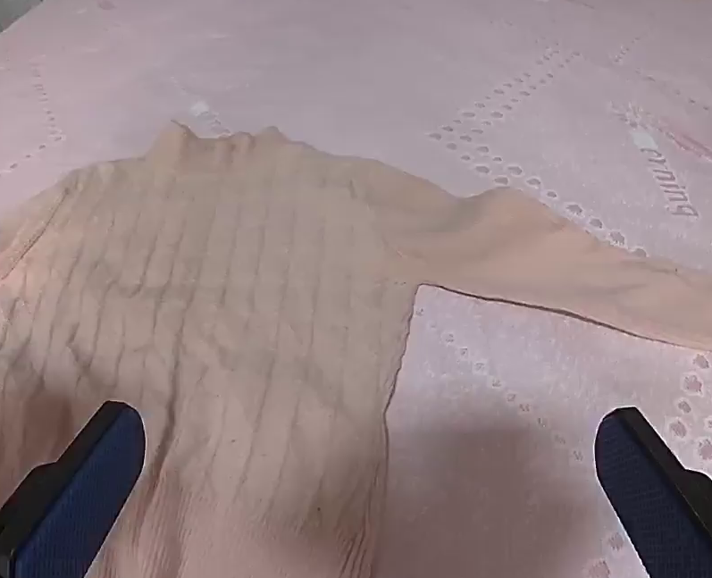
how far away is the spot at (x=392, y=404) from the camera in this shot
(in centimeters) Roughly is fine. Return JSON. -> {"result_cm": 38}
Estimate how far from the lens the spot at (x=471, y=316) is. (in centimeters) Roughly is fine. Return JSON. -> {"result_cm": 43}
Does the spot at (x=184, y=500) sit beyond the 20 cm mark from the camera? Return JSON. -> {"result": true}
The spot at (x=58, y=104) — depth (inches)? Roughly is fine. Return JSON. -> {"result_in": 28}
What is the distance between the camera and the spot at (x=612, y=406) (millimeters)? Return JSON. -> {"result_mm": 362}
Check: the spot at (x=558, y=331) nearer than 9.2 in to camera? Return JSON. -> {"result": false}
